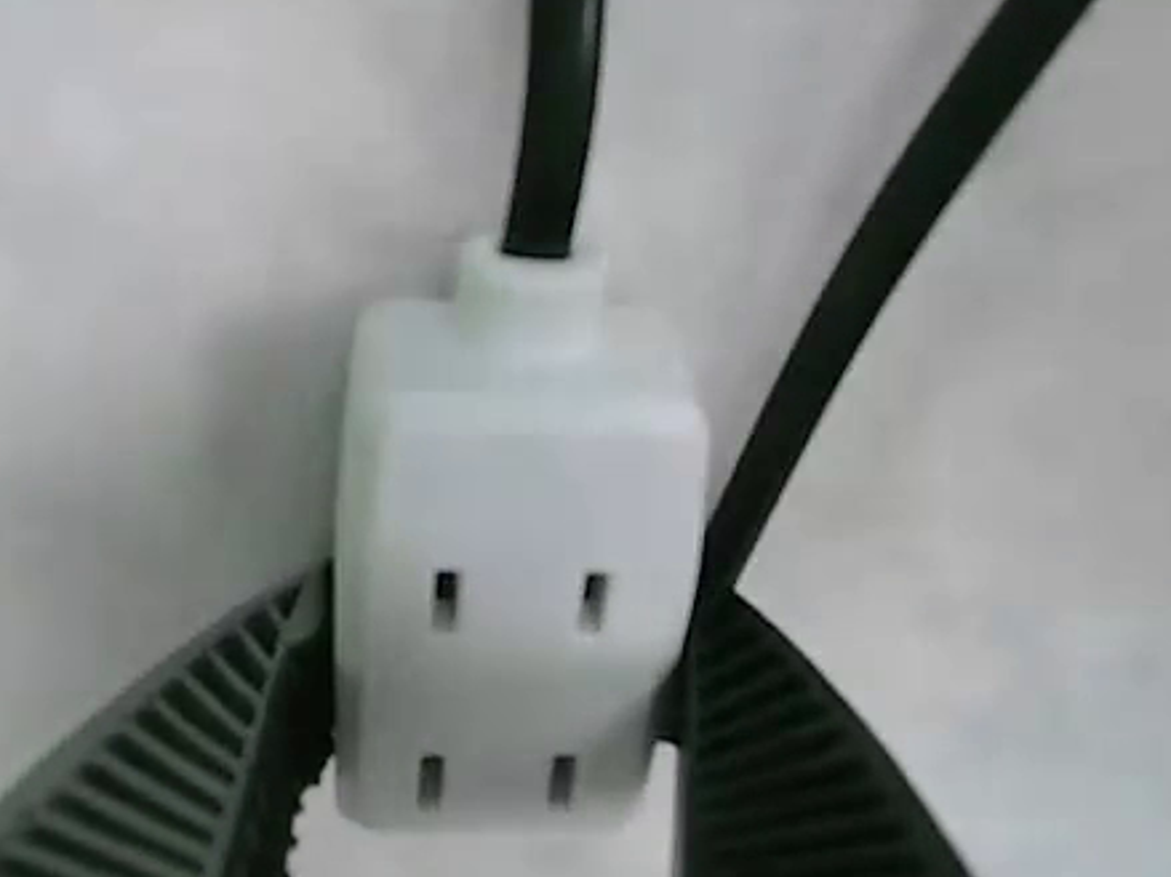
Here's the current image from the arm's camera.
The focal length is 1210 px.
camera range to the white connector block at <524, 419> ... 10cm.
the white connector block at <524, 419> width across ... 3cm.
